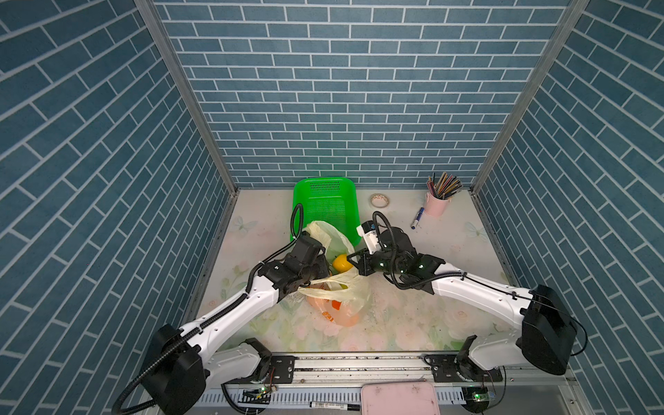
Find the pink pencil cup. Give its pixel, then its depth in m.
(435, 208), 1.099 m
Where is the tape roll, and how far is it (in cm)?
(380, 201), 118.5 cm
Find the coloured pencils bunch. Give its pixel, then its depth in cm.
(446, 185), 106.3 cm
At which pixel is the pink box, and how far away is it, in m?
(372, 394), 0.692 m
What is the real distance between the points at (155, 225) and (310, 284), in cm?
49.4
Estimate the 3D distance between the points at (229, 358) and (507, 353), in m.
0.593
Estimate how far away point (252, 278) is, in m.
0.537
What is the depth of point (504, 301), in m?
0.470
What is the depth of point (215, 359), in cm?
52.0
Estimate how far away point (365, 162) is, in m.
1.147
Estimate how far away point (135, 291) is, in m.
0.685
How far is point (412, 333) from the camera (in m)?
0.823
